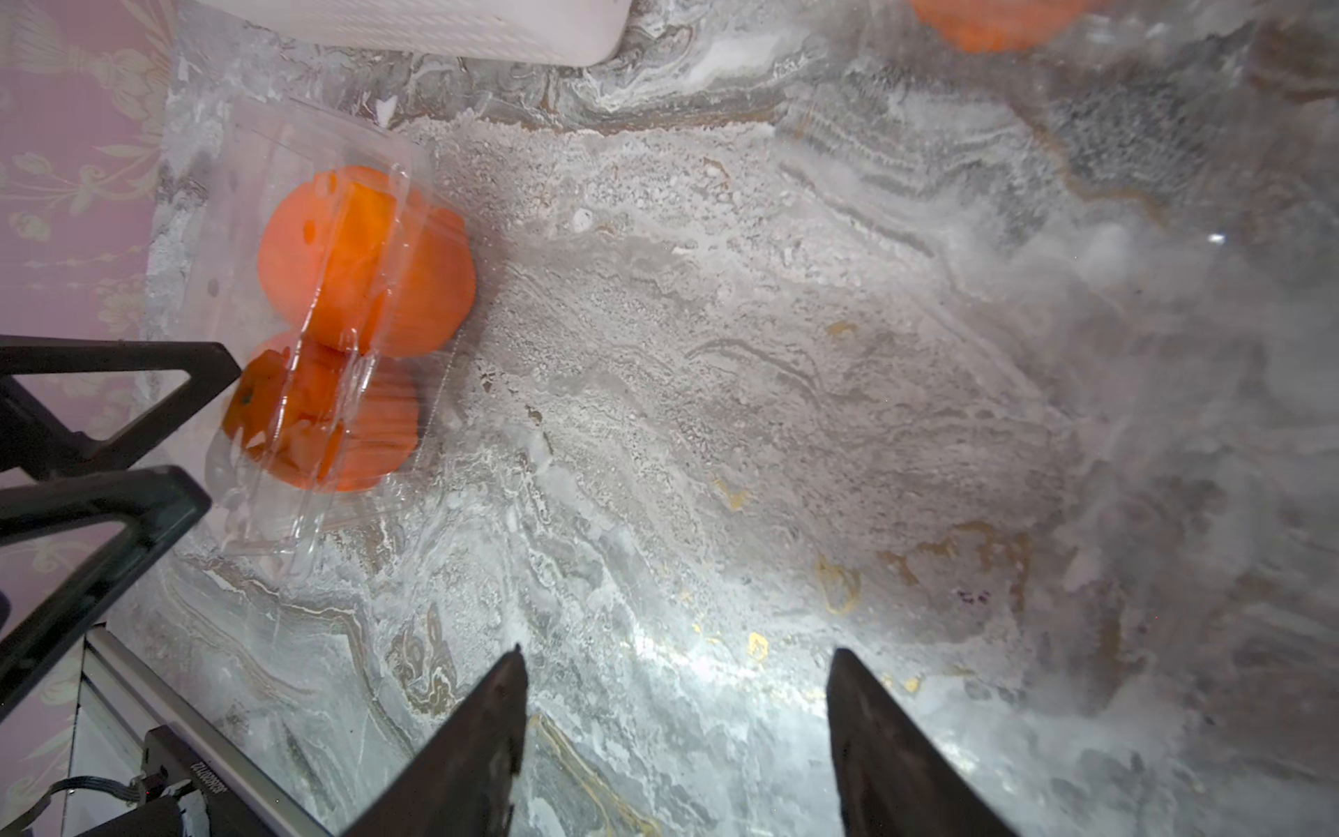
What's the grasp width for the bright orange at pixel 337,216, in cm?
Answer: About 5.3 centimeters.
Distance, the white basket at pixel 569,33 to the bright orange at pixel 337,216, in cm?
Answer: About 10.5 centimeters.
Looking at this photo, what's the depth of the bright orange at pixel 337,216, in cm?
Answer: About 16.9 centimeters.
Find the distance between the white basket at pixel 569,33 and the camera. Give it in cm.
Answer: About 17.4 centimeters.
